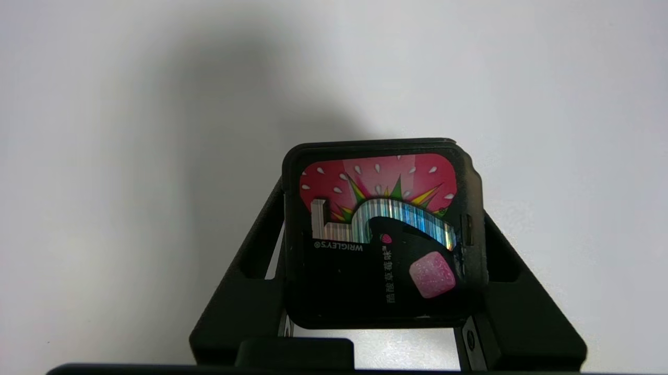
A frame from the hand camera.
Query: Between the spot at pixel [78, 315] and the spot at pixel [434, 232], what's closest to the camera?
Result: the spot at pixel [434, 232]
Query: What's the range from the camera to the spot at pixel [212, 75] in cm? No need to be exact.
Result: 17 centimeters
Query: how far is the spot at pixel [383, 95] from the spot at pixel [78, 315] in real life
Give it in cm. No need to be exact.
Result: 18 centimeters
Query: Quick one: depth of the spot at pixel [46, 227] in cm? No need to be exact.
Result: 16 centimeters
